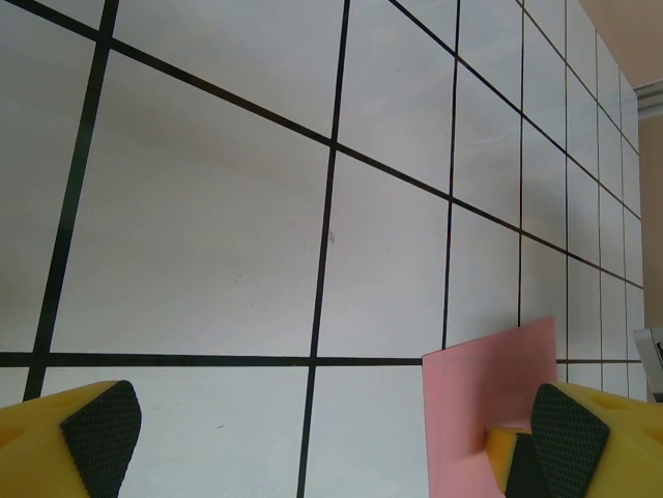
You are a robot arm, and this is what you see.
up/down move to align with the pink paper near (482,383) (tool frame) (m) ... 0.126 down
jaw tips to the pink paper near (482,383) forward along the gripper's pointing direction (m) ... 0.135
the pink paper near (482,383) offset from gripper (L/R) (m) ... 0.099 to the right
